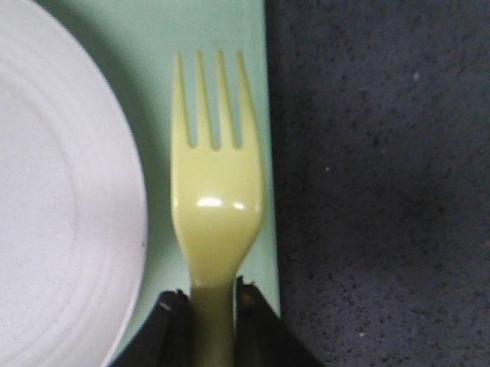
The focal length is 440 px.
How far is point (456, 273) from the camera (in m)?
0.204
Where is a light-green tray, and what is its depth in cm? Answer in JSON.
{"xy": [132, 37], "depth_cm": 20.3}
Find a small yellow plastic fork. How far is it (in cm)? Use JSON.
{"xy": [217, 182], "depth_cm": 11.1}
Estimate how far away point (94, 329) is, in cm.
19.6
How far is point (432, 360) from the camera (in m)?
0.207
